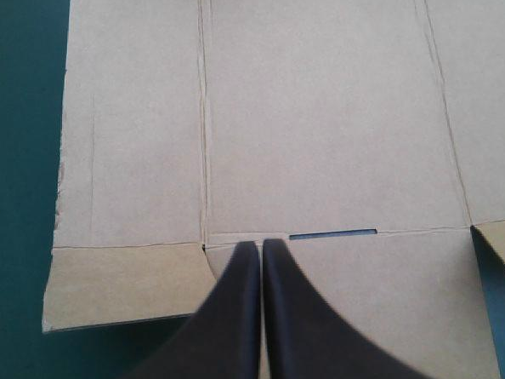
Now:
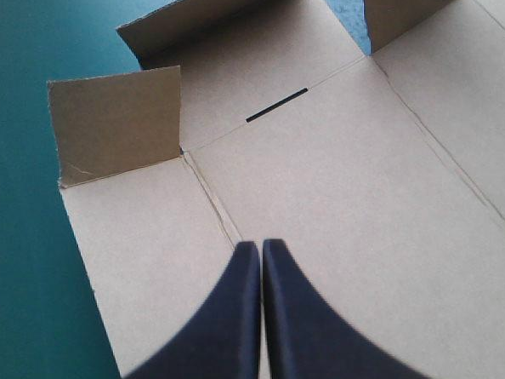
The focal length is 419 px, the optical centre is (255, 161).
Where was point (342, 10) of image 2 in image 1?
out of view
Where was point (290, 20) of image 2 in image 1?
out of view
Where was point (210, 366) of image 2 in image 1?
on the gripper
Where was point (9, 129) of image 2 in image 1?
out of view
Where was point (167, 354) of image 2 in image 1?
on the gripper
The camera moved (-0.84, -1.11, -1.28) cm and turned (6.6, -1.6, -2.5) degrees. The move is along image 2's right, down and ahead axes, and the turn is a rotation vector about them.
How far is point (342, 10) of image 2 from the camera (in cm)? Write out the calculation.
Match in image 1: out of view, so can't triangulate
Depth ≈ 39.6 cm
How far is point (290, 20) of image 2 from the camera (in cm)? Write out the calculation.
Match in image 1: out of view, so can't triangulate
Depth ≈ 40.0 cm
